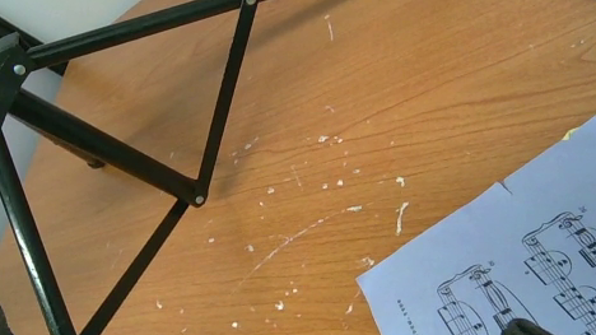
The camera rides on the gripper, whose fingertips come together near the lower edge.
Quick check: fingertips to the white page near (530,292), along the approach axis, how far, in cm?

10.1cm

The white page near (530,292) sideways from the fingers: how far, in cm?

12.4cm to the right

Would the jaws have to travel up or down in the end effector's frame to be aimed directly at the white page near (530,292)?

down

